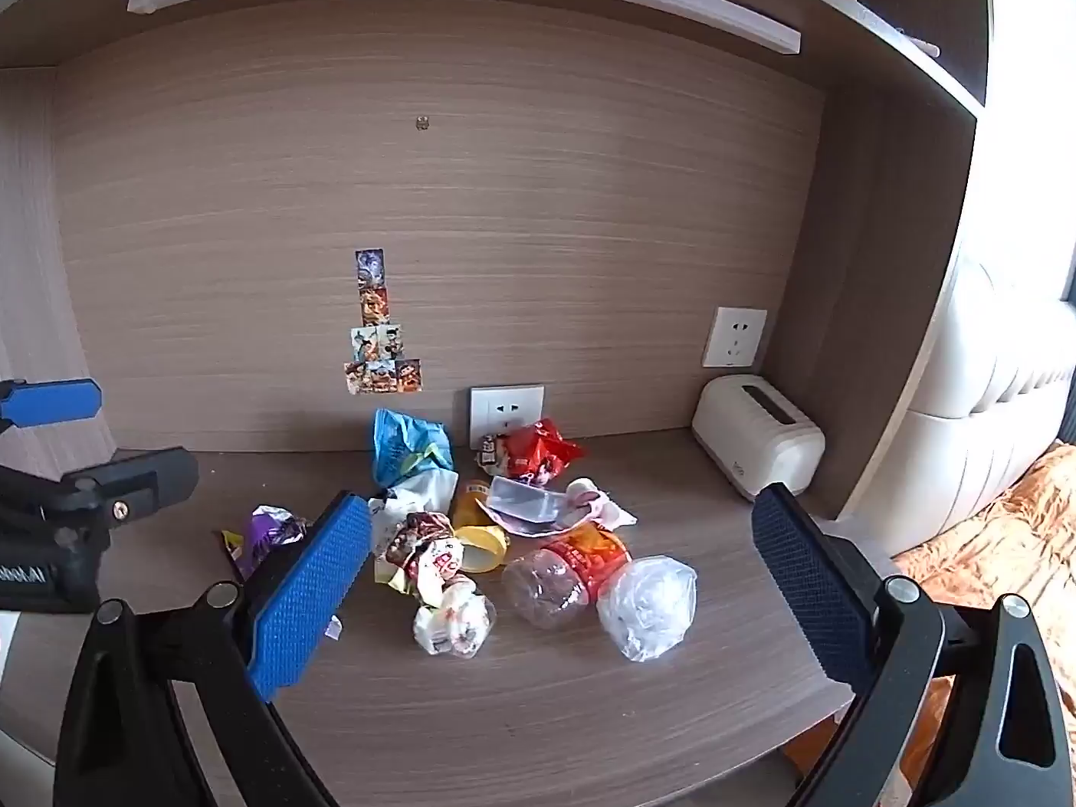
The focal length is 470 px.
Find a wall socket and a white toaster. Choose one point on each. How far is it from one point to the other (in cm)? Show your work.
Wall socket: at (496, 409), depth ≈ 53.5 cm
White toaster: at (747, 427), depth ≈ 52.4 cm
Offset in the image plane ≈ 29.6 cm
Depth offset = 53.5 - 52.4 = 1.1 cm
Total distance = √(offset in the image plane² + depth offset²) = √(29.6² + 1.1²) = 29.6 cm
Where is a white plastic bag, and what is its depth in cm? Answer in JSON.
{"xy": [645, 606], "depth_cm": 33.8}
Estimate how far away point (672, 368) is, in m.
0.59
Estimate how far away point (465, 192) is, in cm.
42.1
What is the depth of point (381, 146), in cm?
37.6
